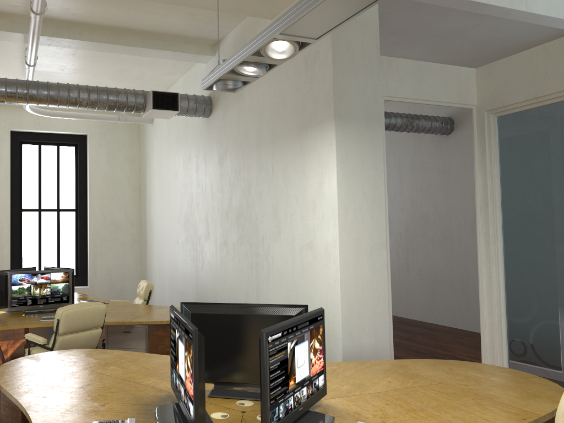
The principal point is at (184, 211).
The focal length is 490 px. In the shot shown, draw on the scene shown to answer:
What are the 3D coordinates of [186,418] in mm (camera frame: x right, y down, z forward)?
(10, 1052, 2477)

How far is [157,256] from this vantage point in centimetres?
969

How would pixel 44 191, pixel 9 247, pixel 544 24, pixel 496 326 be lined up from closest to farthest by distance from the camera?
pixel 496 326, pixel 544 24, pixel 9 247, pixel 44 191

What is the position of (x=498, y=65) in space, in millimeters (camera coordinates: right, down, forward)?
(3120, -1446, 4849)

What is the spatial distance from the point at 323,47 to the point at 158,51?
285 centimetres

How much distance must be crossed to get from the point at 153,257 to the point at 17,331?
293cm

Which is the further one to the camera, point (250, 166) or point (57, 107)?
point (57, 107)

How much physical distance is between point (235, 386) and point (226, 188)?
3.92 m

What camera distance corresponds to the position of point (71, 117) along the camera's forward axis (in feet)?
31.0

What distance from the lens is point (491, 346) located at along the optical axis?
4.92 metres

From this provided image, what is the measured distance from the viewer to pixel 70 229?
18322 mm

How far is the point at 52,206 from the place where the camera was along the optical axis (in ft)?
59.0

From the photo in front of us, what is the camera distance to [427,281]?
365 inches

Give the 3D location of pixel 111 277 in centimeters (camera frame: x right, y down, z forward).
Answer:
(-159, 143, 1063)

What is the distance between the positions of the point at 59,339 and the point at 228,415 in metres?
2.76

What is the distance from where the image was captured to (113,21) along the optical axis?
6172mm

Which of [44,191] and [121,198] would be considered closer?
[121,198]

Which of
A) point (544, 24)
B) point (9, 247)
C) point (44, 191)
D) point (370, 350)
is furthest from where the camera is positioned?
point (44, 191)

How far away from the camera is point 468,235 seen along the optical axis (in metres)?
8.43

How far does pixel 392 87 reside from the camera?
4.70 m

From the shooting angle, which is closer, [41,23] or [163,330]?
[41,23]

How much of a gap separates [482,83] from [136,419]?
187 inches

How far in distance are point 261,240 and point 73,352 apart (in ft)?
8.45
